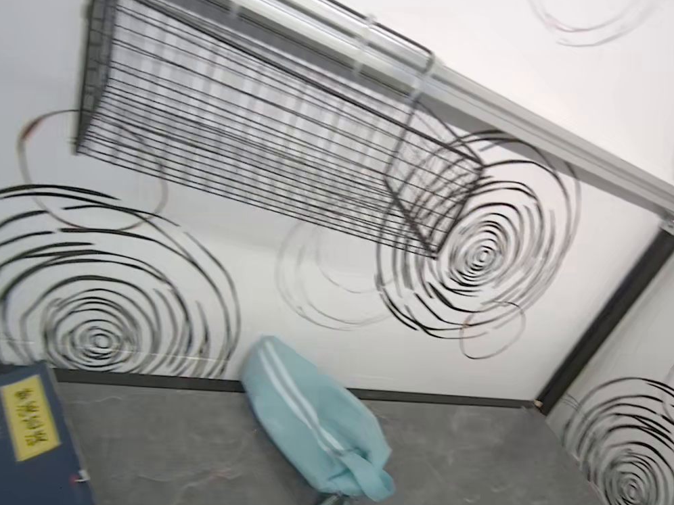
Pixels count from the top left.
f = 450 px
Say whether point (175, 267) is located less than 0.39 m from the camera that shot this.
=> nope
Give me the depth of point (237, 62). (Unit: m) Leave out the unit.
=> 0.441
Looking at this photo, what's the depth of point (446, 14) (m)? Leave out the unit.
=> 0.478
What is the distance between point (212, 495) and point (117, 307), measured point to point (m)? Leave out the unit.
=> 0.235
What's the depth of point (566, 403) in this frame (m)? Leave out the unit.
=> 0.817
